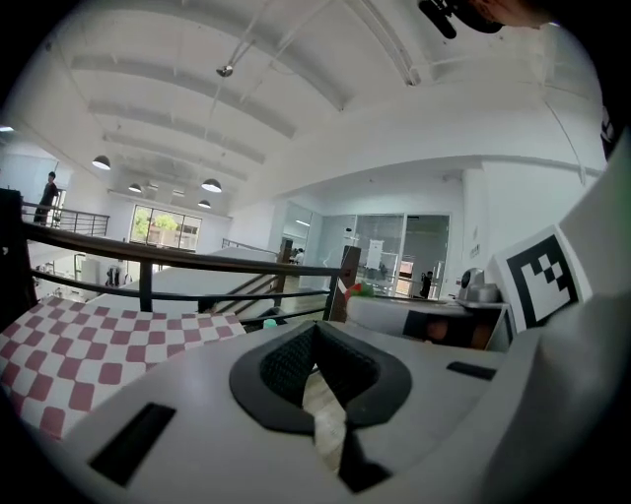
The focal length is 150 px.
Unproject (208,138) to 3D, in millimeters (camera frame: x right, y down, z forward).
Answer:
(-2746, -2910, 2823)

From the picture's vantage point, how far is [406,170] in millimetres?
1290

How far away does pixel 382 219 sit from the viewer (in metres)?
3.286

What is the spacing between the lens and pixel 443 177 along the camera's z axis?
230.5 centimetres

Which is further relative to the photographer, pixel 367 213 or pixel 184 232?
pixel 184 232

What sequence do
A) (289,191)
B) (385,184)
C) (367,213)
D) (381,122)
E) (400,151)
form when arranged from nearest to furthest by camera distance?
1. (400,151)
2. (381,122)
3. (289,191)
4. (385,184)
5. (367,213)

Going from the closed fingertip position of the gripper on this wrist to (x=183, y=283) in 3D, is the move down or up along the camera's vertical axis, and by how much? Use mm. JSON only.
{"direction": "down", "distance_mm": 410}

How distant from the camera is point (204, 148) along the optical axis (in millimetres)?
3190

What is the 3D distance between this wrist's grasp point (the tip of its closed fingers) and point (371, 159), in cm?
180.6

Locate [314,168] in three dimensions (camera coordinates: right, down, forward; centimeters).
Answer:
(-0.6, -128.0, 216.7)

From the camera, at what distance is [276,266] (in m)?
0.947

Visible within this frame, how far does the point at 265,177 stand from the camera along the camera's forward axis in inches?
142.43

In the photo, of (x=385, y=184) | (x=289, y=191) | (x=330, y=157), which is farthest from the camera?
(x=385, y=184)

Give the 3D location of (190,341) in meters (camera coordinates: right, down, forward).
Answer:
(-0.446, 0.331, 0.394)

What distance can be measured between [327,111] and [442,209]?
9.423ft

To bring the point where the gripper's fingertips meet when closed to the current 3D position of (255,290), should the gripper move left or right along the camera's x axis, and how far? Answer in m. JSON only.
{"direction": "left", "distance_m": 0.988}

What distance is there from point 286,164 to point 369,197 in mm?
2124

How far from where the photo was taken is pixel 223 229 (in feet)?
19.501

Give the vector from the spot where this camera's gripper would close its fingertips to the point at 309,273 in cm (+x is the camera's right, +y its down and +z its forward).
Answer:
(-5.0, 13.1, 105.5)

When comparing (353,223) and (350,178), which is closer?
(350,178)

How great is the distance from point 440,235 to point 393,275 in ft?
4.107

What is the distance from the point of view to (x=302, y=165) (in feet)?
8.004

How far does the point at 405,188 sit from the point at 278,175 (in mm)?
2847

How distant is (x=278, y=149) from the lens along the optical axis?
350.2 cm

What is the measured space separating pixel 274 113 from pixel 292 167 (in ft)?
4.227

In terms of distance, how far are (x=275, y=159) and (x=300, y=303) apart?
11.914ft

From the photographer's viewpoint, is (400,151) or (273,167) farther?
(273,167)
